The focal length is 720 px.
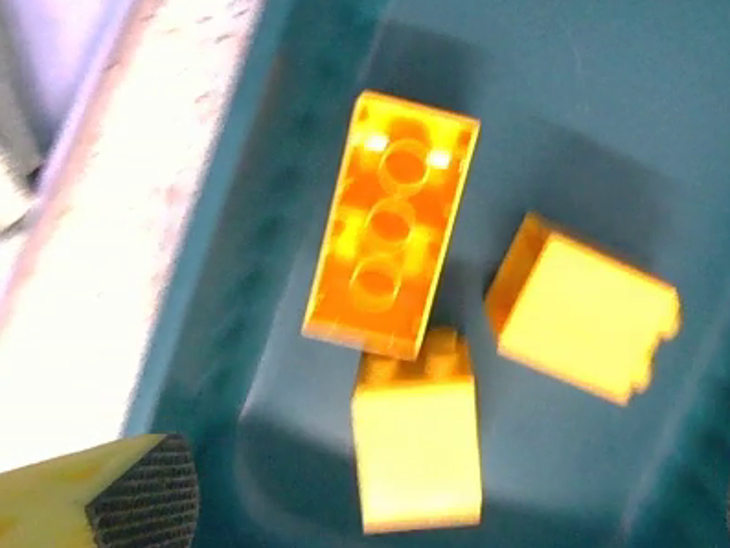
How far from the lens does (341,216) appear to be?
189 mm

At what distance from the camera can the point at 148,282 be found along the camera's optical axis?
0.222 metres

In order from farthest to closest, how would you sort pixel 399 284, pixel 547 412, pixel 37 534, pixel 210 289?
pixel 547 412, pixel 399 284, pixel 210 289, pixel 37 534

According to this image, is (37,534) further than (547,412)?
No

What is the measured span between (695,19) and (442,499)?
0.150m

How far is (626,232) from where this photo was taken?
0.679ft

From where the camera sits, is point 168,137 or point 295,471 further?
point 295,471

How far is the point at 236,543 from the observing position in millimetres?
228

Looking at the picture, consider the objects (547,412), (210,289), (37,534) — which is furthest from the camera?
(547,412)

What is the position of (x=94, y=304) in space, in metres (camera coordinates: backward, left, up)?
(-0.225, 0.080, -0.008)

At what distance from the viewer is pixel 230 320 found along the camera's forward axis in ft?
0.668

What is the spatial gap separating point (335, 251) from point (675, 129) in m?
0.105

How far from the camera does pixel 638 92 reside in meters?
0.196

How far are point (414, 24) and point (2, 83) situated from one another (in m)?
0.109

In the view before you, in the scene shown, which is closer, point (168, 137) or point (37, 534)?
point (37, 534)

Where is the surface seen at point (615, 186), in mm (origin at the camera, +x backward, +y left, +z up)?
(-204, -74, 26)

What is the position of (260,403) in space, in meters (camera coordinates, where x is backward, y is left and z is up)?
(-0.229, 0.031, -0.039)

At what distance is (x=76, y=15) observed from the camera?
19.8cm

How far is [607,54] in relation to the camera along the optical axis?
0.193 meters

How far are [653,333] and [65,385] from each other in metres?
0.174

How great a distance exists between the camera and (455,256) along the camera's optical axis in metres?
0.212

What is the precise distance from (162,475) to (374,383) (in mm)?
103

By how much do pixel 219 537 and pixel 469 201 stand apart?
0.124m
